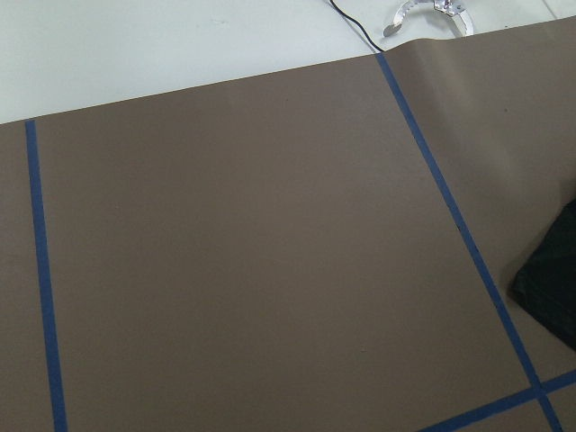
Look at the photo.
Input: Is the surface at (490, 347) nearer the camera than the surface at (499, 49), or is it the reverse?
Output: The surface at (490, 347)
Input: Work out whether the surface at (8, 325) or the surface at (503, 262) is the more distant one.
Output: The surface at (503, 262)
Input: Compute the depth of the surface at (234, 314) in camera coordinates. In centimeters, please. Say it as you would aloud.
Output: Thirty-eight centimetres
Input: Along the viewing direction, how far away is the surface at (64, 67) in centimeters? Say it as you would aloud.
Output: Fifty-eight centimetres
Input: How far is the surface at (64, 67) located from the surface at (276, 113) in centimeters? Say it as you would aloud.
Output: Thirty-three centimetres
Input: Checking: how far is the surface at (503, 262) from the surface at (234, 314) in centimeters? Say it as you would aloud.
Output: Twenty-seven centimetres
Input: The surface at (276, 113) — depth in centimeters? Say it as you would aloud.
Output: Forty-six centimetres
